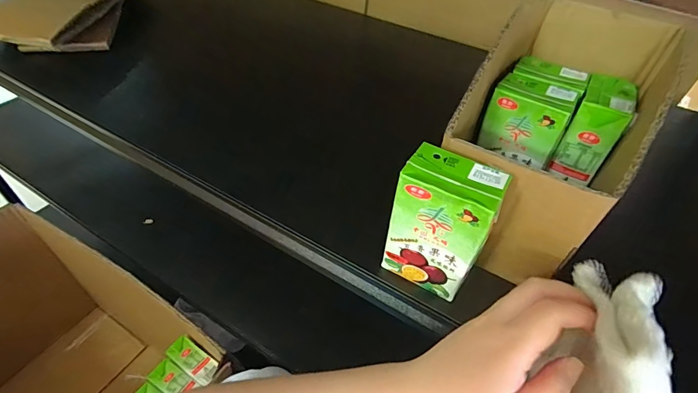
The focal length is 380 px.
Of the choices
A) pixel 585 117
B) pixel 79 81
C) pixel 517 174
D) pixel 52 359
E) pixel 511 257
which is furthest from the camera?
pixel 52 359

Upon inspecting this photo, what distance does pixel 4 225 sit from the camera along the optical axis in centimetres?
84.3

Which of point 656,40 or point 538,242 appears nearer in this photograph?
point 538,242

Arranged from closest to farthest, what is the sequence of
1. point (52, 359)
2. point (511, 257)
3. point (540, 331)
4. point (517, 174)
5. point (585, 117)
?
point (540, 331)
point (517, 174)
point (511, 257)
point (585, 117)
point (52, 359)

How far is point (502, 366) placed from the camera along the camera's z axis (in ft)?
0.694

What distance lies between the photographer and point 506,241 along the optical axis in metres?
0.294

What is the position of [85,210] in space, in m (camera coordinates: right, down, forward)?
(-0.848, 0.046, 1.227)

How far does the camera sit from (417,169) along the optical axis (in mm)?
250

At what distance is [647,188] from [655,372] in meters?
0.538

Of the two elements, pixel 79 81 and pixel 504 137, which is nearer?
pixel 504 137

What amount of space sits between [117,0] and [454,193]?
0.643m

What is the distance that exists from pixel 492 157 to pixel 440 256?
0.257 feet

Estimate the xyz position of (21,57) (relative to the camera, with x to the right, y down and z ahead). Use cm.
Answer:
(-45.1, -19.2, 52.4)

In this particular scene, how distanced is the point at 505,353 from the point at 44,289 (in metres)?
1.176

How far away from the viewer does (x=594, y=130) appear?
335mm

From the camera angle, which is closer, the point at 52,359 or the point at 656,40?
the point at 656,40

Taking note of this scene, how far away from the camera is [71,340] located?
107.2 cm

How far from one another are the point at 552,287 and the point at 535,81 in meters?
0.198

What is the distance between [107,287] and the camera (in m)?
1.136

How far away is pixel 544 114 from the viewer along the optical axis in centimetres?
32.3

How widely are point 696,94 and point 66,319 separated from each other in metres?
1.466

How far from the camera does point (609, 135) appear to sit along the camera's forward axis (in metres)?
0.330

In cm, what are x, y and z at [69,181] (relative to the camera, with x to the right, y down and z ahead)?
(-81.0, -4.4, 110.5)
